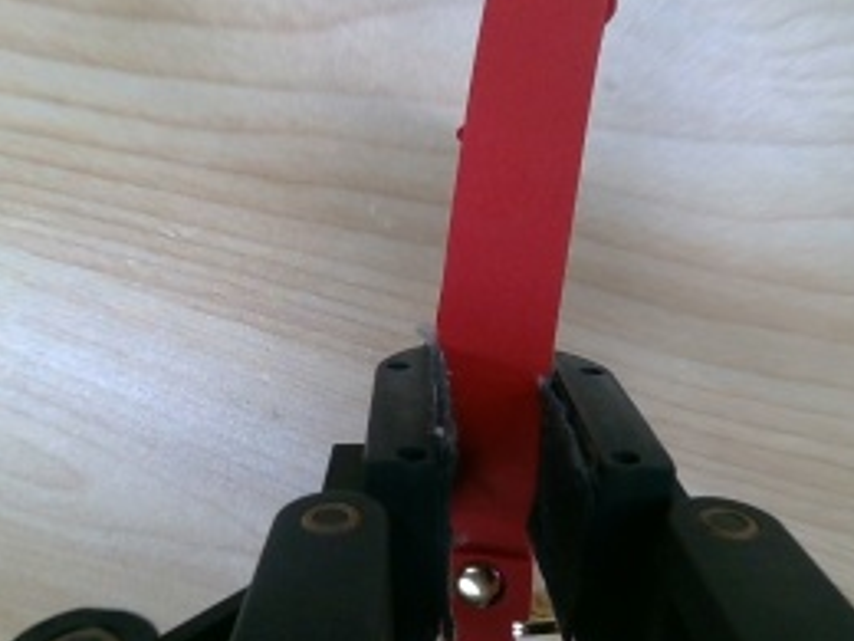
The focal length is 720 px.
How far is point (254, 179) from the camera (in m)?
0.156
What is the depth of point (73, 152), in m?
0.155
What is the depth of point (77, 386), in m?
0.164
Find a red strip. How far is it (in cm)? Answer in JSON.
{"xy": [543, 24], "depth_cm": 8.4}
